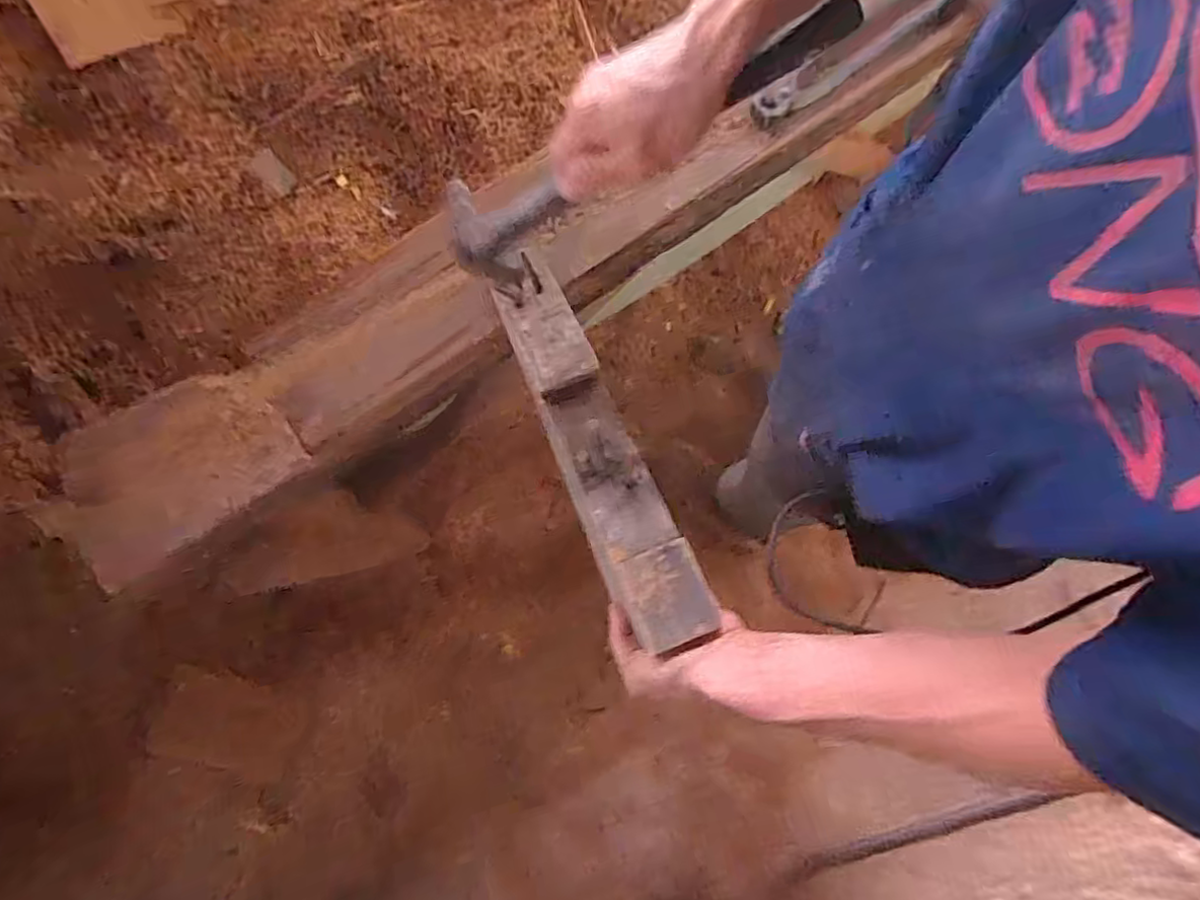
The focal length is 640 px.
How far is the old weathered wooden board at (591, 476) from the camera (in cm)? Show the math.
Endpoints: (521, 255), (711, 640)
Actual size ~ 34.5 cm
Apparent size = sqrt((711 - 521)**2 + (640 - 255)**2) = 429 px
Depth = focal length * actual size / apparent size = 640 * 34.5 / 429 = 51.5 cm
